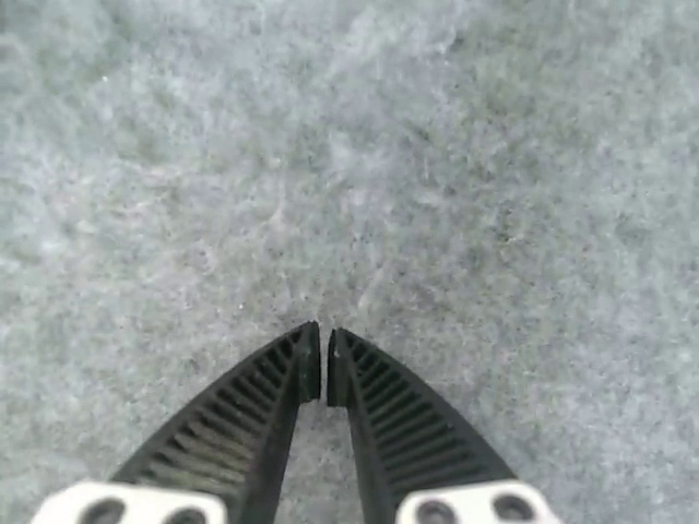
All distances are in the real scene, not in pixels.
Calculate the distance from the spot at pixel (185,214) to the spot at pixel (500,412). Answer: 98 millimetres
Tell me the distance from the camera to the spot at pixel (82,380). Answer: 120 millimetres
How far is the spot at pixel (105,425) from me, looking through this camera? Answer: 121 millimetres
